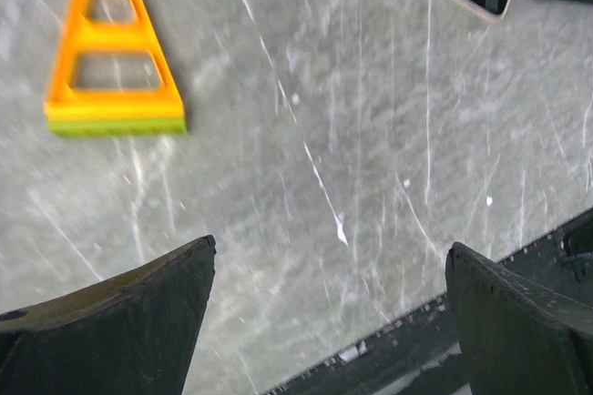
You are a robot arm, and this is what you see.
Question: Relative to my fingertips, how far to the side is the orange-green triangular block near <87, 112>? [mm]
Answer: 190 left

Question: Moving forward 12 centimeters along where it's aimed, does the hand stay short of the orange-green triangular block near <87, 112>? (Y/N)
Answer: Y

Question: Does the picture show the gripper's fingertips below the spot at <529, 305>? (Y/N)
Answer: N

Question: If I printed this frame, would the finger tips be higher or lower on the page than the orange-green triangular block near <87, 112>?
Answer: lower

